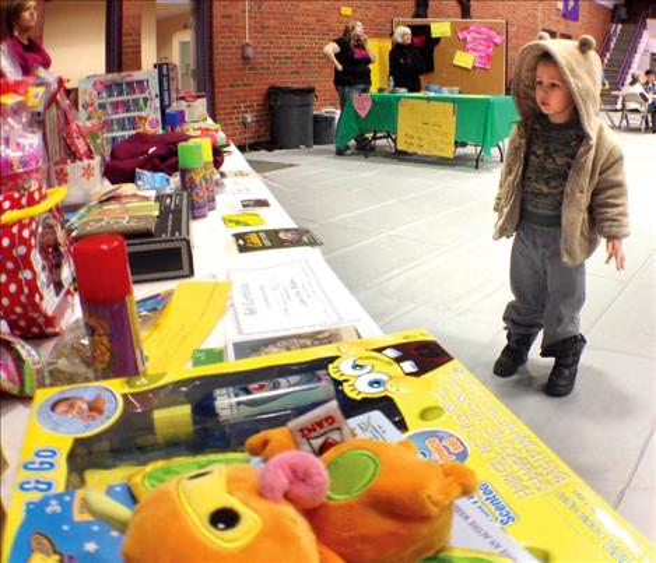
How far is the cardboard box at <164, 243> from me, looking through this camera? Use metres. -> Approximately 1.94 meters
